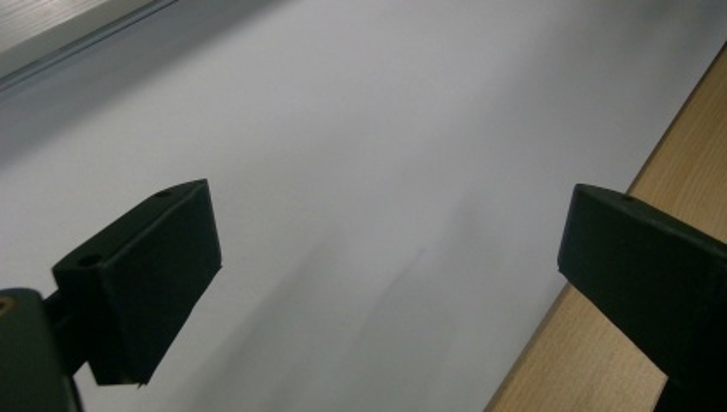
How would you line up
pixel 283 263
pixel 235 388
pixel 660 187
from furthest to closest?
1. pixel 660 187
2. pixel 283 263
3. pixel 235 388

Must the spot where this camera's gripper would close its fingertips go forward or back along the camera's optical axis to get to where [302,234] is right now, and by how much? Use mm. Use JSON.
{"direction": "forward", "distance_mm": 27}

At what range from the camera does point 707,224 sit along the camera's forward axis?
14.6 cm

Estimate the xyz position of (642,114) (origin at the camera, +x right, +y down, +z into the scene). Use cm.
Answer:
(13.1, -4.4, 17.4)

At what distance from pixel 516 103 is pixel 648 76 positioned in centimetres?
7.6

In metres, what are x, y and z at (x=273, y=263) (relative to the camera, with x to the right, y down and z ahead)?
(-0.032, 0.020, 0.132)

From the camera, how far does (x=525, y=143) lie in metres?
0.16

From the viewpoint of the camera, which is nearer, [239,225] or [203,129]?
[239,225]

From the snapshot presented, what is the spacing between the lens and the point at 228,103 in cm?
17.1

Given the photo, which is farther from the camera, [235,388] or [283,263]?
[283,263]

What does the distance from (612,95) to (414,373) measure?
0.534ft

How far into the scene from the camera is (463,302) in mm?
126

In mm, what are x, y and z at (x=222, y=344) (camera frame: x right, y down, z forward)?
(-45, 44, 118)

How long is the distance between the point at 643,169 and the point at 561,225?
52 millimetres

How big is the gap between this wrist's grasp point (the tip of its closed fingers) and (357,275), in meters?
0.03

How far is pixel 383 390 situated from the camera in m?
0.11

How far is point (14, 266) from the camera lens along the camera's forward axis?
130 millimetres

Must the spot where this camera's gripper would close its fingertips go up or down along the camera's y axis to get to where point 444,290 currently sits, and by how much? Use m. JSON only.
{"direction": "down", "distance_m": 0.027}

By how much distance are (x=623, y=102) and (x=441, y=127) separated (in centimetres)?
9.2

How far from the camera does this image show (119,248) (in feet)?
0.21

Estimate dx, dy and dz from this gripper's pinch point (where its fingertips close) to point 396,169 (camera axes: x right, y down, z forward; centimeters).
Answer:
(0.4, -1.7, 4.3)

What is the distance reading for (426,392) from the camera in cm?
11.2

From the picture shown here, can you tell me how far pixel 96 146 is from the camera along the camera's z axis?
15.7cm

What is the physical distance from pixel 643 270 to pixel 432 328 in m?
0.07

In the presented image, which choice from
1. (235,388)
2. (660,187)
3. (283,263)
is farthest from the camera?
(660,187)

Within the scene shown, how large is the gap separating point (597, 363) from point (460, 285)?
4.8 centimetres

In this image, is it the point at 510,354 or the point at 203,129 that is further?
the point at 203,129
